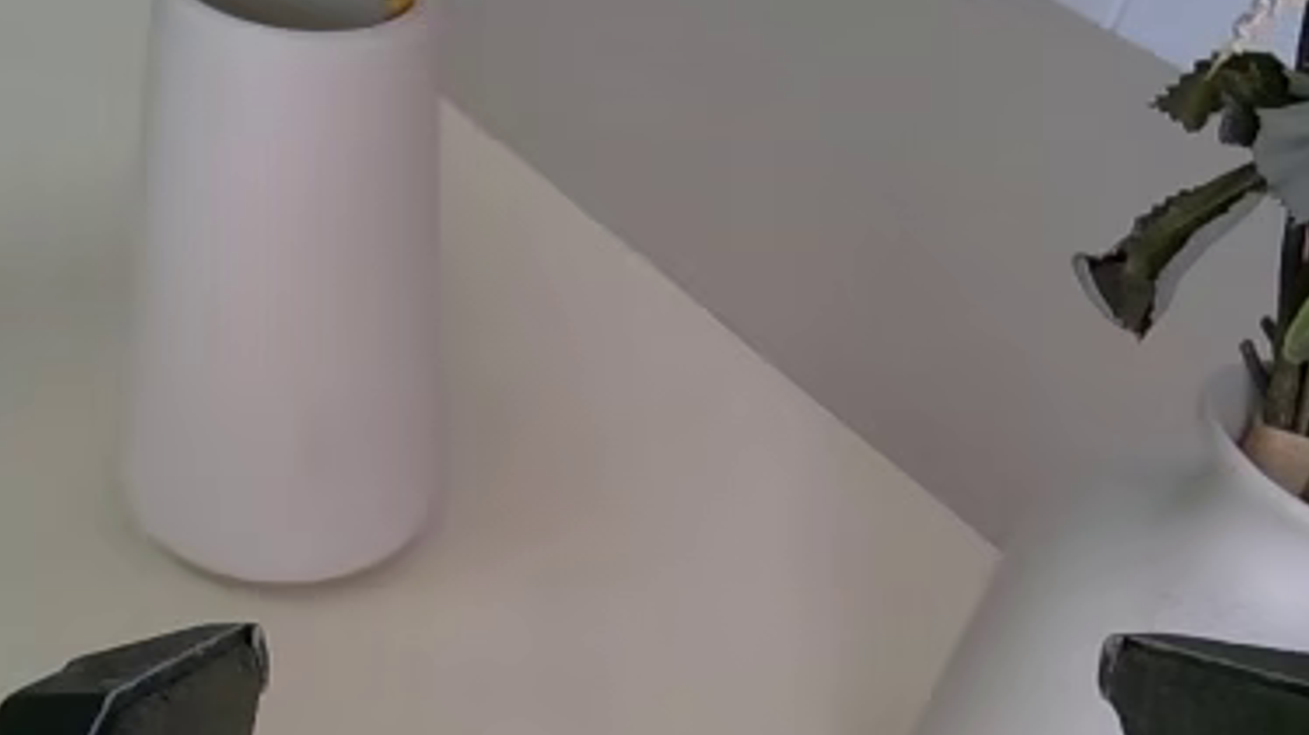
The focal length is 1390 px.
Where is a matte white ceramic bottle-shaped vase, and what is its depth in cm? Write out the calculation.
Pixel: (288, 285)
Edge pixels: (141, 258), (435, 258)
Size in the image = 435 - 141 = 294 px
Actual size ~ 6.5 cm
Depth = focal length * actual size / size in the image = 1390 * 6.5 / 294 = 30.7 cm
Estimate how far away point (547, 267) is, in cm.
48.4
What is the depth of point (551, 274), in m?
0.481
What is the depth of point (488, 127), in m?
0.550
